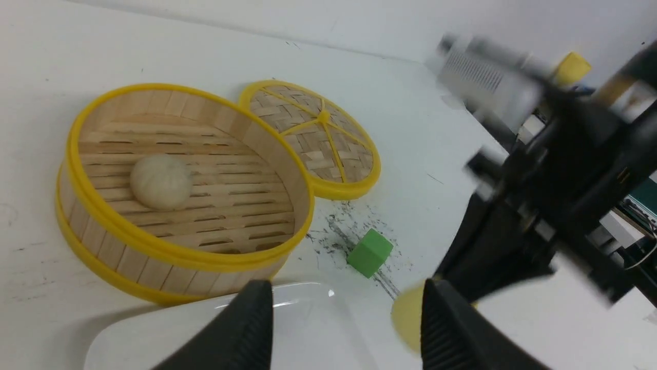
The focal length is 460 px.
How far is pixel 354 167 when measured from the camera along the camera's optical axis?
2.054ft

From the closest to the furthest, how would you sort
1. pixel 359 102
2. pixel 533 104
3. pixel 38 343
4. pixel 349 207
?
1. pixel 533 104
2. pixel 38 343
3. pixel 349 207
4. pixel 359 102

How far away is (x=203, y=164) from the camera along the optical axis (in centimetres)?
47.5

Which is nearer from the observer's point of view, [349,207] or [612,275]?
[612,275]

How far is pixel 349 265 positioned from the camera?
0.52 metres

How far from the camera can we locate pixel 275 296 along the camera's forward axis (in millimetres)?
422

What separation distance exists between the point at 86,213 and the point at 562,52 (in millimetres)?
1446

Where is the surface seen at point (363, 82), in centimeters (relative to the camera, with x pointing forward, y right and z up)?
(90.1, 6.2, 21.1)

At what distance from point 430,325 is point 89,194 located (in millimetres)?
305

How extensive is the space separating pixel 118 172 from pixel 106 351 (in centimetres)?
15.9

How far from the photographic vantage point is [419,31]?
1.03m

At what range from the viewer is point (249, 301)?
0.10 metres

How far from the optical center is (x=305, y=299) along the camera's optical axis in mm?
442

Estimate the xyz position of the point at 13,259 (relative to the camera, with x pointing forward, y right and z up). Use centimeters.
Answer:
(34.6, -23.7, -5.1)

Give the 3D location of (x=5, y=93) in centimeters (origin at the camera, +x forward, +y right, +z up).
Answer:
(45.0, -31.6, 9.4)

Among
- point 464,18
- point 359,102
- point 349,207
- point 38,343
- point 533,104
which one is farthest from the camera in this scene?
point 464,18

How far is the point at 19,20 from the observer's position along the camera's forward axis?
53.3cm

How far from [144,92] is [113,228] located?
17.3 centimetres

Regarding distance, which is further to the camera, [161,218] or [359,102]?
[359,102]

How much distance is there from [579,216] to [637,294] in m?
0.75

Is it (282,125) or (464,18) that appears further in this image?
(464,18)

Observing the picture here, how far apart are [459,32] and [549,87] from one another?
3.099 feet

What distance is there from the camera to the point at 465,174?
83.8 cm
